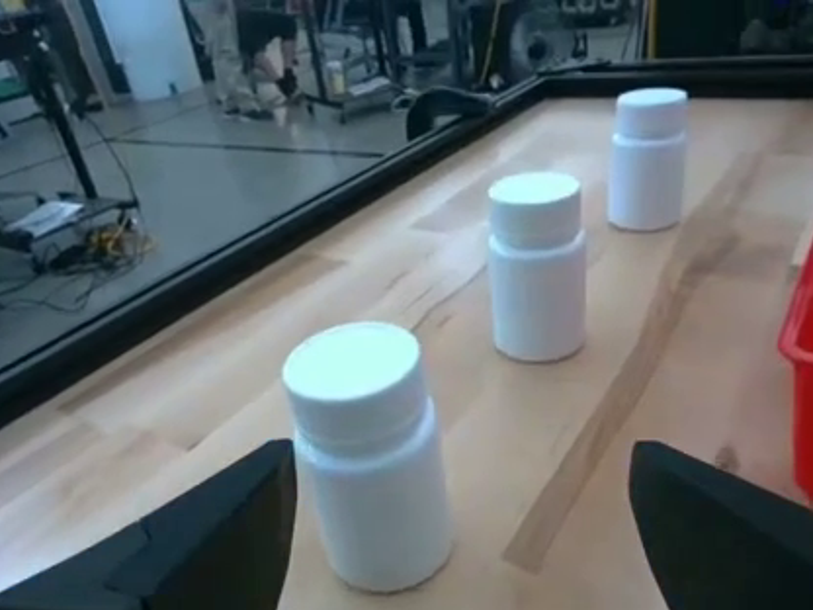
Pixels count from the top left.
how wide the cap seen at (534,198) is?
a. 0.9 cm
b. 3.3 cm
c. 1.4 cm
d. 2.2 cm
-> b
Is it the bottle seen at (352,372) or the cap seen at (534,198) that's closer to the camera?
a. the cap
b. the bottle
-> b
